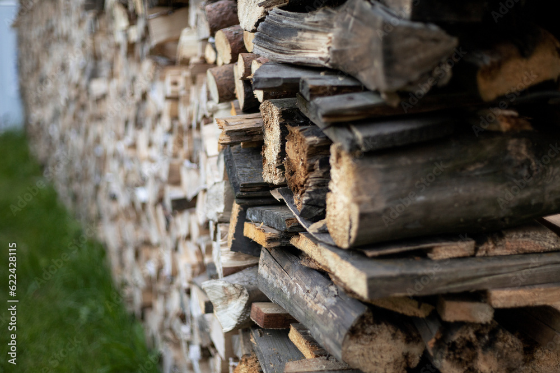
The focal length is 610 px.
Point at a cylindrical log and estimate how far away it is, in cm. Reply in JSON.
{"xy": [234, 298], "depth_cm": 109.4}
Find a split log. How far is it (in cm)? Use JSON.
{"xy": [307, 169], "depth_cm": 83.0}
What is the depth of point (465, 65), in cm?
69.9
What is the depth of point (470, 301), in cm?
77.8
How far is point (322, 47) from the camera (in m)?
0.805
